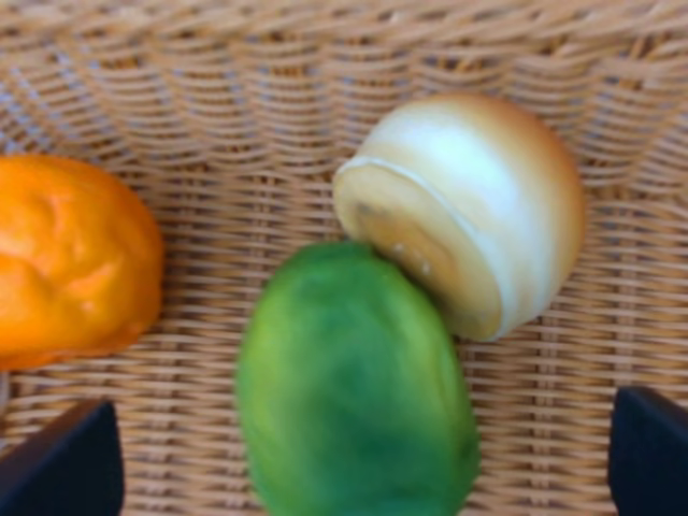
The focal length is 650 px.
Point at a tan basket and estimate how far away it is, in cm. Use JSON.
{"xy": [215, 63], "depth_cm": 19.0}
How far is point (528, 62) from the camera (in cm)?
17.8
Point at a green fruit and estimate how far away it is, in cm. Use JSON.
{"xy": [355, 398], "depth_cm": 15.9}
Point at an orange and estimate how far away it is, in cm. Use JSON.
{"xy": [70, 258], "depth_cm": 16.4}
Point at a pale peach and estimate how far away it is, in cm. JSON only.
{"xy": [473, 205], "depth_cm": 16.0}
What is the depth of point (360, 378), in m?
0.160
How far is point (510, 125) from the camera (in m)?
0.170
